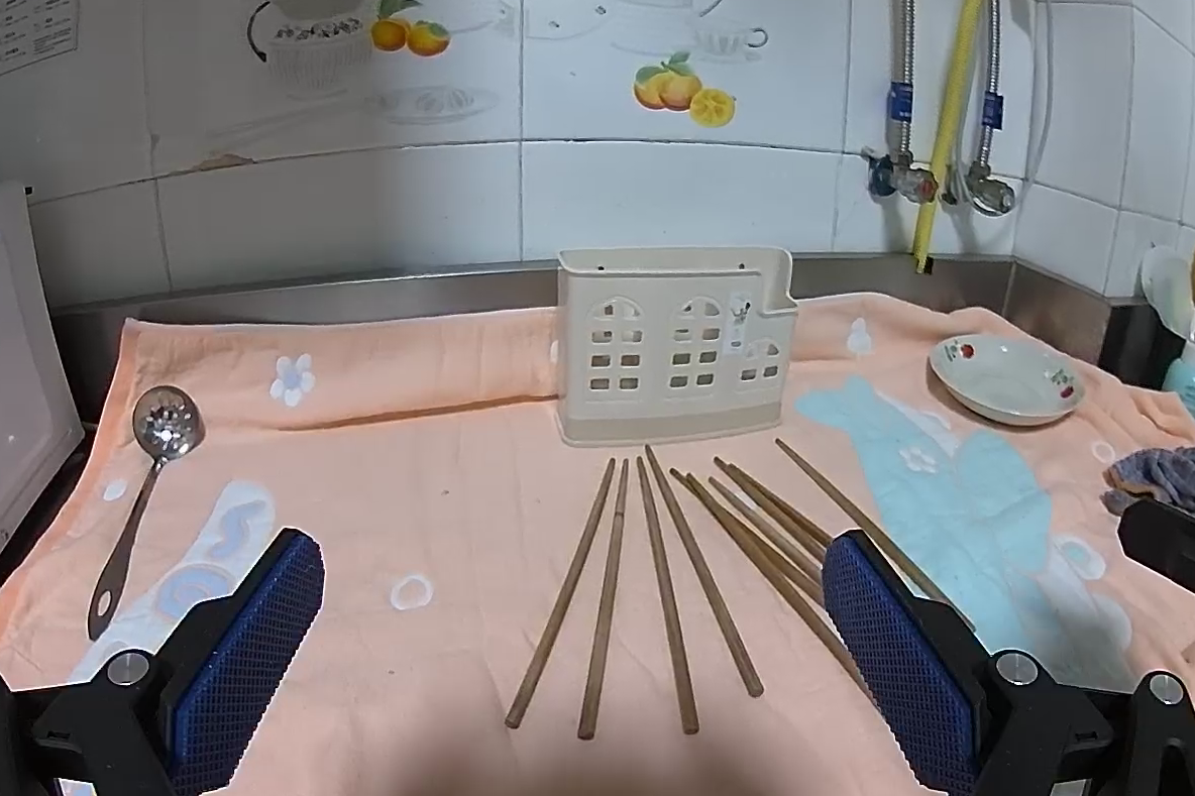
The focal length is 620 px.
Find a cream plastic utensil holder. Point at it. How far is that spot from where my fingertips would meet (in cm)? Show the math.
Where the fingertips would meet: pixel (570, 522), depth ≈ 13.1 cm
Cream plastic utensil holder: pixel (675, 339), depth ≈ 46.0 cm
Ahead = object depth - fingertip depth = 46.0 - 13.1 = 32.9 cm
Right of the fingertips ≈ 7.7 cm
Down from the fingertips ≈ -5.0 cm
Total distance = √(ahead² + right² + down²) = √(32.9² + 7.7² + (-5.0)²) = 34.2 cm
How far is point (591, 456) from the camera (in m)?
0.474
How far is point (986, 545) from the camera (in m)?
0.355
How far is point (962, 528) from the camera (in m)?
0.375
